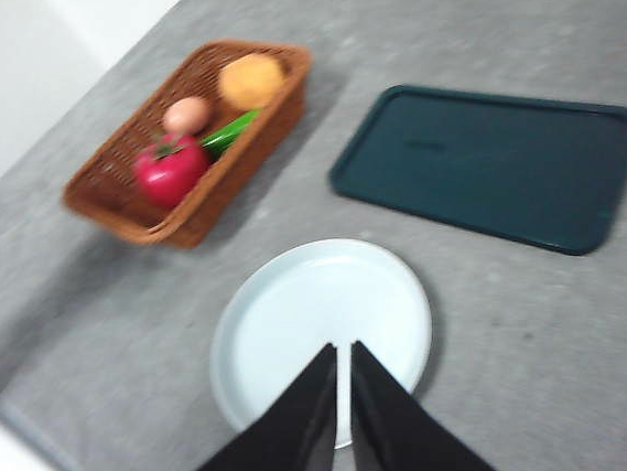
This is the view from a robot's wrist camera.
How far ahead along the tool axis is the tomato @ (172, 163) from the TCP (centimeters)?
About 40.0 cm

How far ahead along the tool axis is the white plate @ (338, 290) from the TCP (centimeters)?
About 28.8 cm

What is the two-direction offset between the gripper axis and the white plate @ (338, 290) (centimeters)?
Left 0.3 cm, then down 12.9 cm

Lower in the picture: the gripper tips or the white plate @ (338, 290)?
The gripper tips

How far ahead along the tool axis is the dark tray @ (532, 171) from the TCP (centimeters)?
About 33.2 cm

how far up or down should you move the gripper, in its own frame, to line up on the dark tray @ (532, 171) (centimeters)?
Down 3.3 cm

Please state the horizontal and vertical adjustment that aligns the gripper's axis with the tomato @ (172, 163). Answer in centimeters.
Left 17.3 cm, then down 4.1 cm

